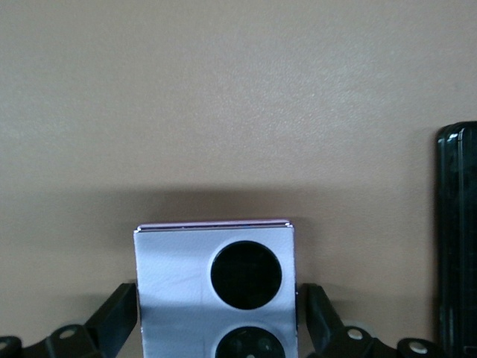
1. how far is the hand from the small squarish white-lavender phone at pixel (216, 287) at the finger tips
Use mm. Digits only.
36
